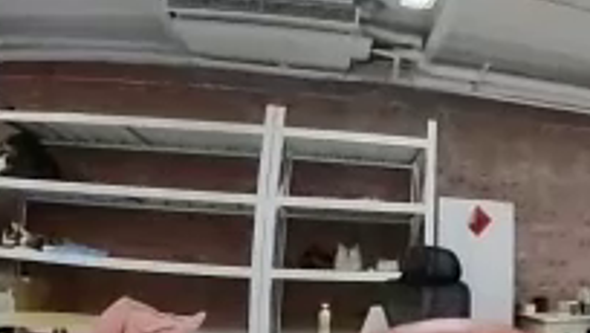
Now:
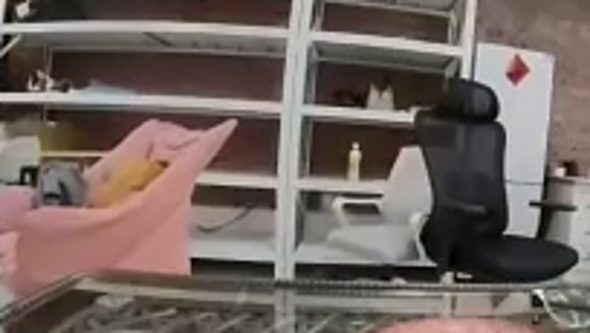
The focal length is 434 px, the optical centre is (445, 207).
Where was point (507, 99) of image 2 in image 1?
[469, 258]
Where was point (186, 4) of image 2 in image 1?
[158, 164]
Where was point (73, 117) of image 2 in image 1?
[47, 272]
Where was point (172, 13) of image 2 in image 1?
[144, 173]
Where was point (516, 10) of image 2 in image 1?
[475, 157]
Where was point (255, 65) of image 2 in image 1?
[226, 222]
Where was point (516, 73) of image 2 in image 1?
[478, 224]
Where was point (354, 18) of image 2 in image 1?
[320, 176]
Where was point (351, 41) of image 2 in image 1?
[318, 204]
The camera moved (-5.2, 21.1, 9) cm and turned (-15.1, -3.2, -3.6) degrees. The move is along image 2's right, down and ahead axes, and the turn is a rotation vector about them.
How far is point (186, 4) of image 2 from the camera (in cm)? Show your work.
Match in image 1: (158, 164)
Lens distortion: too large to triangulate
Depth ~ 236.3 cm
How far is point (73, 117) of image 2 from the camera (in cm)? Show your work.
Match in image 1: (47, 272)
Lens distortion: too large to triangulate
Depth ~ 221.9 cm
